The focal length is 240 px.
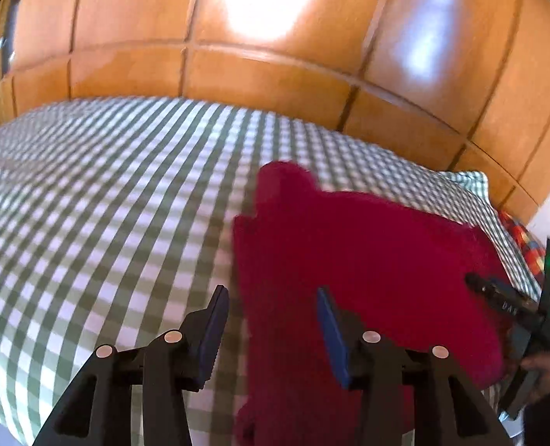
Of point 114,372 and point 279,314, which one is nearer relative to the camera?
point 114,372

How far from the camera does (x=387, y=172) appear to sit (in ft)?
1.405

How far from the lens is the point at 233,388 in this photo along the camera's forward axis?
5.04 inches

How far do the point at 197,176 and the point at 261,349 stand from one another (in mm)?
212

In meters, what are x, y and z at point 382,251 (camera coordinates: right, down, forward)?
(0.115, 0.029, 0.239)

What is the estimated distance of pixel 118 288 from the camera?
0.155m

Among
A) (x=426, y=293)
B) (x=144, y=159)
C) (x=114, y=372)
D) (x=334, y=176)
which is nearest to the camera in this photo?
(x=114, y=372)

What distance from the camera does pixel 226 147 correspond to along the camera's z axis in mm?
340

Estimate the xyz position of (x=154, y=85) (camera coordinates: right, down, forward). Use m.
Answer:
(-0.292, -0.342, 0.468)

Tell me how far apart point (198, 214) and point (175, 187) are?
5.2cm

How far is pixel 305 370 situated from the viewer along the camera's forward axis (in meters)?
0.136

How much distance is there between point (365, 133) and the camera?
1.804 ft

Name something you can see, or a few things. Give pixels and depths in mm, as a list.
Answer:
- red garment (351, 277): 208 mm
- bed (99, 207): 206 mm

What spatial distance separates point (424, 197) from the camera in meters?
0.408

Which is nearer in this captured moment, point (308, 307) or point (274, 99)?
point (308, 307)

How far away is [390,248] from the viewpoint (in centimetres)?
24.5

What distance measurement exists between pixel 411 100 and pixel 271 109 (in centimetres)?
35.1

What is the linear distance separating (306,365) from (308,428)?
4.5cm
